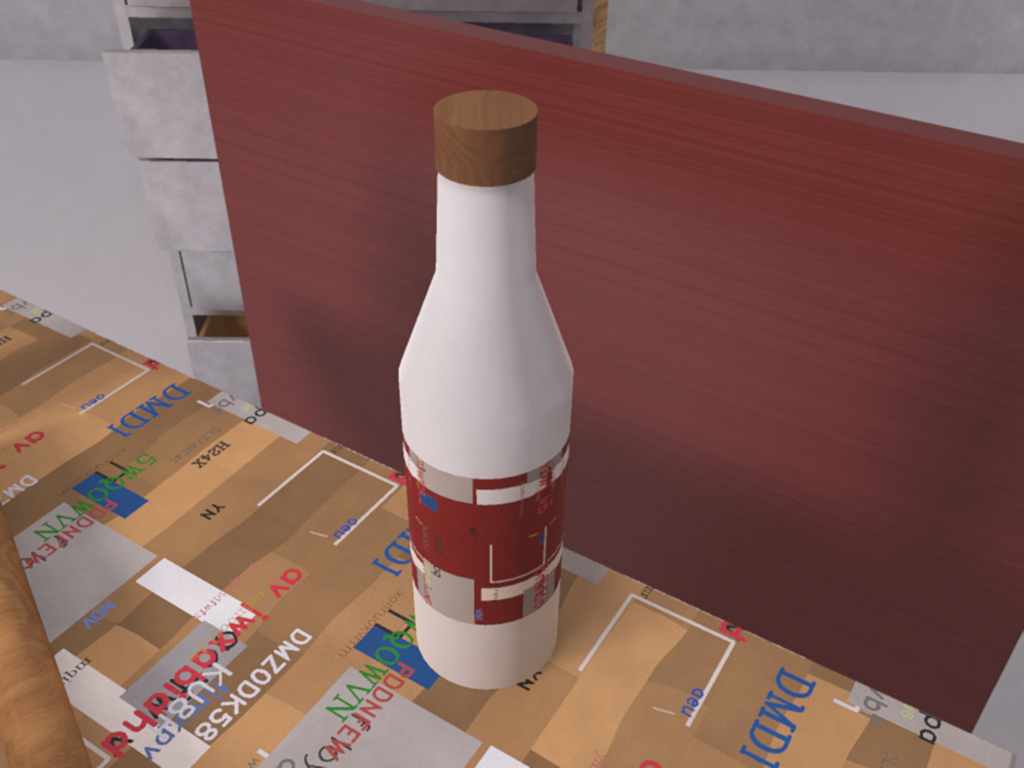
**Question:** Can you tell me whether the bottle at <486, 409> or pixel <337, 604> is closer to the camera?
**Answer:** The bottle at <486, 409>.

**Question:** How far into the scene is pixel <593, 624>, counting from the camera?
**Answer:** 427 mm.

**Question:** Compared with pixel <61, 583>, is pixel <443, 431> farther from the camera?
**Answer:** No.

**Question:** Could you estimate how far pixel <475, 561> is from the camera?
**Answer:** 355 mm.

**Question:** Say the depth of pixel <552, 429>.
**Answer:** 330 mm.

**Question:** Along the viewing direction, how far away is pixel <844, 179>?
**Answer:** 521 mm.

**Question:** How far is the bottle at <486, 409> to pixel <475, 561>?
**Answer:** 69 mm.

